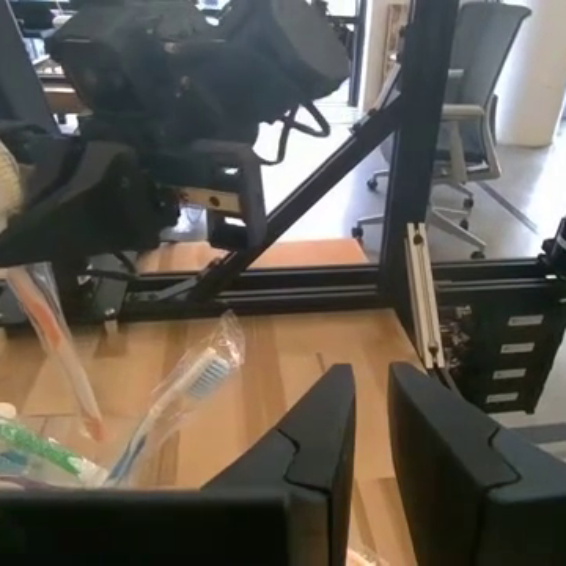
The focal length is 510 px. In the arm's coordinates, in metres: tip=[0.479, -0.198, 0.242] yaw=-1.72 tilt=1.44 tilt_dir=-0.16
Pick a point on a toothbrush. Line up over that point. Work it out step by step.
Toothbrush: at (208, 370)
Going straight down, the gripper lands: below the picture
Error right in the picture: about -0.065 m
Error up in the picture: about 0.117 m
Picture right, in the arm's axes = (cos(yaw), sin(yaw)) = (cos(-1.72), sin(-1.72)) = (-0.149, -0.989)
Picture up, in the arm's axes = (-sin(yaw), cos(yaw)) = (0.989, -0.149)
Move = error right * picture right + error up * picture up = -0.065 * (-0.149, -0.989) + 0.117 * (0.989, -0.149) = (0.125, 0.047) m
New position = tip + move = (0.479, -0.198) + (0.125, 0.047) = (0.604, -0.151) m
Length of the move = sqrt(0.125^2 + 0.047^2) = 0.134 m
Already lined up (within 0.02 m)? 0.134 >= 0.02, so no
